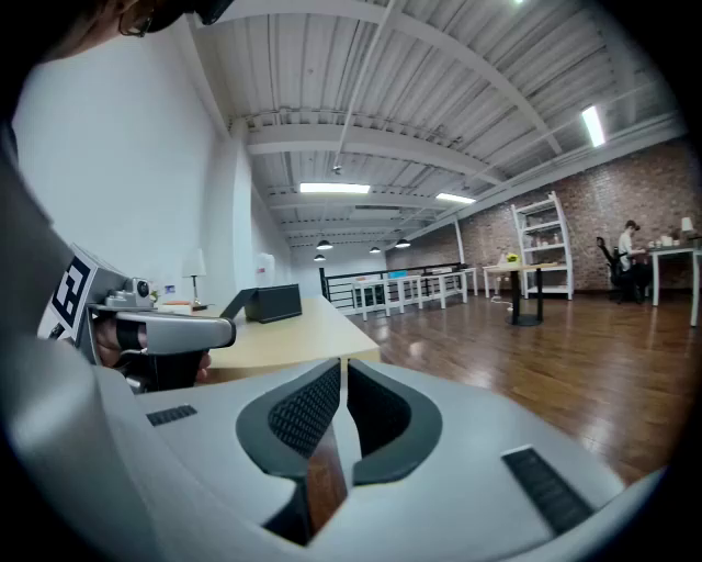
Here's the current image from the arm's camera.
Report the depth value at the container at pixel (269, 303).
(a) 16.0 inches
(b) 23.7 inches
(a) 16.0 inches
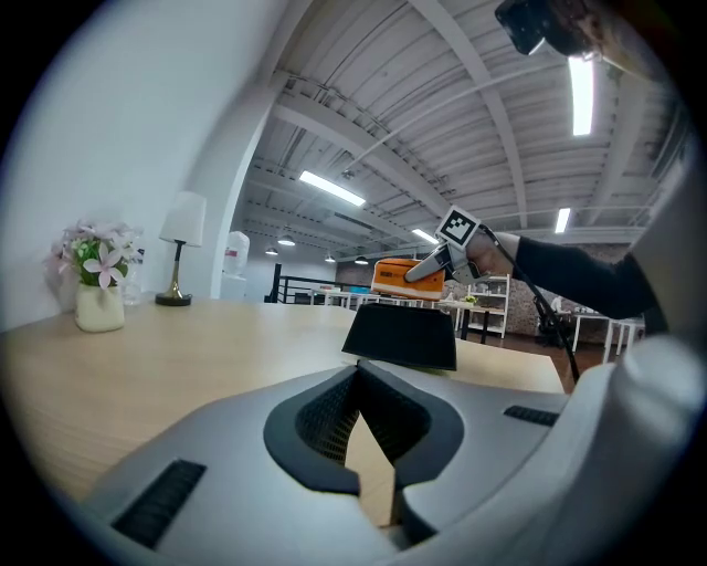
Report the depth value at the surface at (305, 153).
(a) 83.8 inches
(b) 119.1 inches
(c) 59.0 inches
(a) 83.8 inches
